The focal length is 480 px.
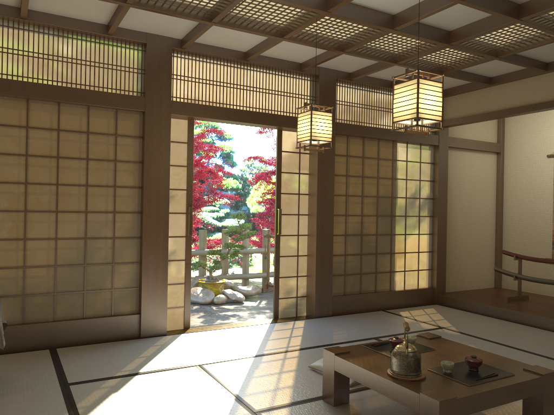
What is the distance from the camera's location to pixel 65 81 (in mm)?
4425

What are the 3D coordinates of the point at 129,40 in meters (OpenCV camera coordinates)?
(-1.43, -1.62, 4.65)

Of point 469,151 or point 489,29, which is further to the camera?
point 469,151

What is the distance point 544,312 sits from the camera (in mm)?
5632

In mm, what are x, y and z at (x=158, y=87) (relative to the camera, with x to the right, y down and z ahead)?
(-1177, -1187, 4754)

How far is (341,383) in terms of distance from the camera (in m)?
3.17

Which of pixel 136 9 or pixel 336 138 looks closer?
pixel 136 9

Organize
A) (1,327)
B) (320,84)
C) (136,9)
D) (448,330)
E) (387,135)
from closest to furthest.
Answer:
1. (1,327)
2. (136,9)
3. (448,330)
4. (320,84)
5. (387,135)

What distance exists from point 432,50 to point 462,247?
11.0ft

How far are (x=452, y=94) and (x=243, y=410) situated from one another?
520 cm

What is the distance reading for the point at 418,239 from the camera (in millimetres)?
6659

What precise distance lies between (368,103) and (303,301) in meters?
2.66

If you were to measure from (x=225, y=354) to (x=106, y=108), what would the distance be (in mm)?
2564

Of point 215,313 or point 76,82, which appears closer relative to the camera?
point 76,82

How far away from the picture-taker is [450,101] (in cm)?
665

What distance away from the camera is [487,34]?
458 centimetres

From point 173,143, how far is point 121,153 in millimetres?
582

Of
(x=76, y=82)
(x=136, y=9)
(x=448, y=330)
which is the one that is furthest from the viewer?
(x=448, y=330)

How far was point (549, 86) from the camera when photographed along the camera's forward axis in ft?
17.8

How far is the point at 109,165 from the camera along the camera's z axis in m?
4.62

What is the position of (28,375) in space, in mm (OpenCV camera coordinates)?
(-1869, 1263, 3607)

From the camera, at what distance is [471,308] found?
622 cm

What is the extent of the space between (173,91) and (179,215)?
130 cm
